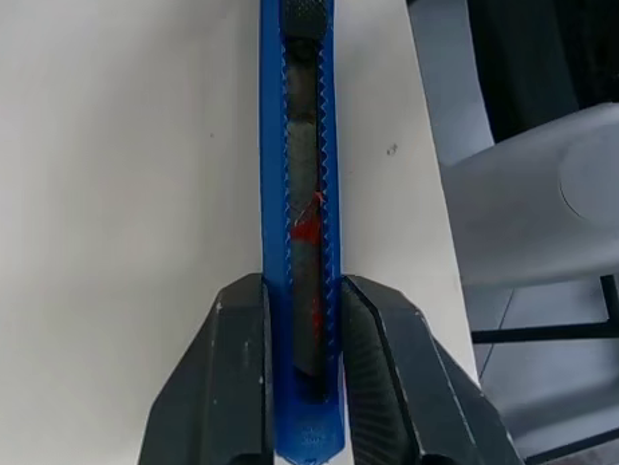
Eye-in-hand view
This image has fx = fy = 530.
* **range the blue cutter at [299, 174] to the spot at pixel [71, 361] (m):** 0.05
* **the blue cutter at [299, 174] z-depth (m):** 0.10
* **nearer of the spot at pixel [578, 256] and the spot at pixel [97, 18]:** spot at pixel [97, 18]
* **the spot at pixel [379, 10] farther than the spot at pixel [71, 361] by (m):** 0.03
* **estimated 3D distance, the spot at pixel [379, 10] to the spot at pixel [131, 4] (m):** 0.06
* **the spot at pixel [131, 4] depth from viewpoint (m):** 0.11
